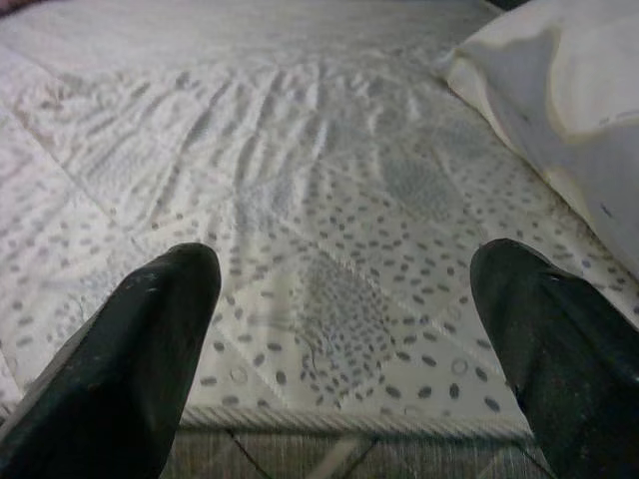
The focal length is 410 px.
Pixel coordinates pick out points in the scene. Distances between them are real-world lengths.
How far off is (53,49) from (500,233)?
0.848m

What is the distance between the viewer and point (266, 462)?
21.1 centimetres

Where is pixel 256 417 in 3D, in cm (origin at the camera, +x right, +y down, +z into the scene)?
(-3.5, 9.3, 21.2)

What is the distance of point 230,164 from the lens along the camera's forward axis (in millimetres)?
416

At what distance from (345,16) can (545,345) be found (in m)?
1.119

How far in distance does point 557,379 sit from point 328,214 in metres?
0.290

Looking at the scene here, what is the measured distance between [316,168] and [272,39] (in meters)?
0.536

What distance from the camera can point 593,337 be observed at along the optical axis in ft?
0.201

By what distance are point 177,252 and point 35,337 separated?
8.67 inches

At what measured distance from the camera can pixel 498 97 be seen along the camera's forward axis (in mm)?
468

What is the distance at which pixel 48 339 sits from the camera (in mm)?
247

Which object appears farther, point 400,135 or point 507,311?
point 400,135

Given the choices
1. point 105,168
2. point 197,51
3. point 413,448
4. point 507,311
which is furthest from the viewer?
point 197,51

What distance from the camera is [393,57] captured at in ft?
2.424

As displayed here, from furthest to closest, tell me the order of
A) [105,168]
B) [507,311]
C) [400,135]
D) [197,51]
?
[197,51], [400,135], [105,168], [507,311]

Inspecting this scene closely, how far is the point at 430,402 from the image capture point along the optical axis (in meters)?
0.219

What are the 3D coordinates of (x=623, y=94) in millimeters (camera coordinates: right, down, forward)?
(218, -106, 293)

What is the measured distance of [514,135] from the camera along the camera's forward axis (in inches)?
17.26

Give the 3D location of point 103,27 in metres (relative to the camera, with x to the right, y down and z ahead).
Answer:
(-0.485, -0.472, 0.894)

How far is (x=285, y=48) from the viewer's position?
768 mm

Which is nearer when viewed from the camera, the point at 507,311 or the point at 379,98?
the point at 507,311

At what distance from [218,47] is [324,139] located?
440mm

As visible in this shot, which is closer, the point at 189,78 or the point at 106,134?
the point at 106,134
